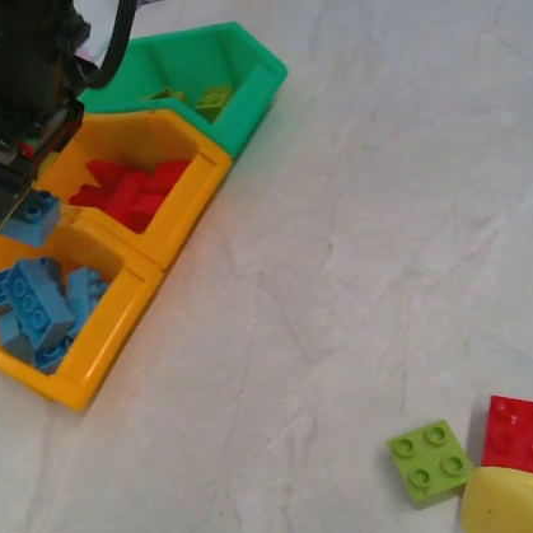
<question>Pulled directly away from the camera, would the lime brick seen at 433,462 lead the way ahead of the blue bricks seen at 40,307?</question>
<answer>no</answer>
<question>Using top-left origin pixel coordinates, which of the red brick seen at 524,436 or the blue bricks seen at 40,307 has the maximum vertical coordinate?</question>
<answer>the red brick</answer>
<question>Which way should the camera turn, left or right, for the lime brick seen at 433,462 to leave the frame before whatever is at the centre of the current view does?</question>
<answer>left</answer>
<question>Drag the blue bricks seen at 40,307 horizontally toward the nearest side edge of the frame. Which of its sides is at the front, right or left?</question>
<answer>left</answer>
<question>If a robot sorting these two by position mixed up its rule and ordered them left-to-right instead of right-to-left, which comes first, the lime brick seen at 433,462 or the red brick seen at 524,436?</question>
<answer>the lime brick</answer>
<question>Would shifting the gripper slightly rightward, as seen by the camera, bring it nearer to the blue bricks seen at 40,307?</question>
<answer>no</answer>
